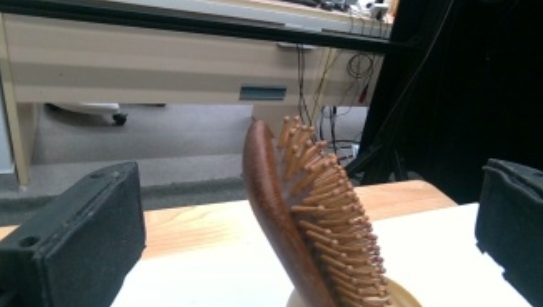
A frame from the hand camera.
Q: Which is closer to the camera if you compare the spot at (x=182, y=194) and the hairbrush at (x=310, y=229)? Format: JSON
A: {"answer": "hairbrush at (x=310, y=229)"}
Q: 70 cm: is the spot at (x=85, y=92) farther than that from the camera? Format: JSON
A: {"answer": true}
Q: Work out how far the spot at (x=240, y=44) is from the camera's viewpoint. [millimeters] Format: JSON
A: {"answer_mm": 1386}
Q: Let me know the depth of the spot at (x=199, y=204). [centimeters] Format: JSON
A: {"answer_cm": 144.2}
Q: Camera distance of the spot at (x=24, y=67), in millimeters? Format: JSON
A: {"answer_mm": 1144}
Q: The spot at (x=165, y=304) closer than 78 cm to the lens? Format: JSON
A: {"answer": true}
